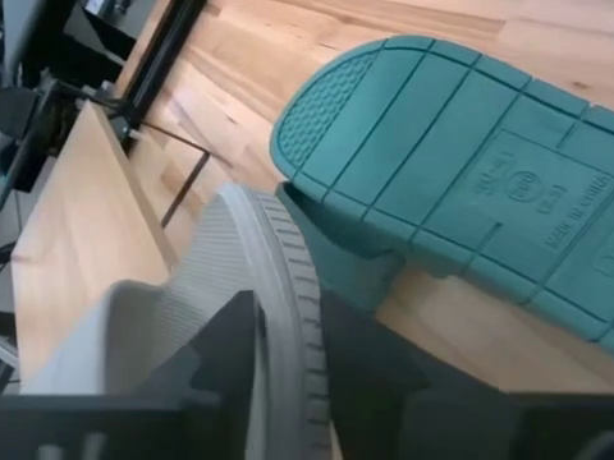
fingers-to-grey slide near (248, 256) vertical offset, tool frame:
up by 0.014 meters
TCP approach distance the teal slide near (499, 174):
0.085 meters
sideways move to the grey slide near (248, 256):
left by 0.011 meters
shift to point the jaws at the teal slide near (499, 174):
right by 0.100 meters, then up by 0.016 meters
